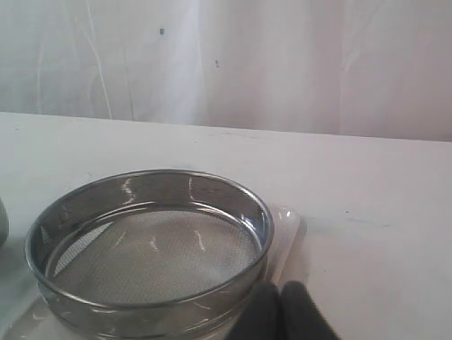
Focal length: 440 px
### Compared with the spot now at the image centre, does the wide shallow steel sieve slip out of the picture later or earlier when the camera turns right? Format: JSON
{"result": "earlier"}

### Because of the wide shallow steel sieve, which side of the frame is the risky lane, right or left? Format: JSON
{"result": "left"}

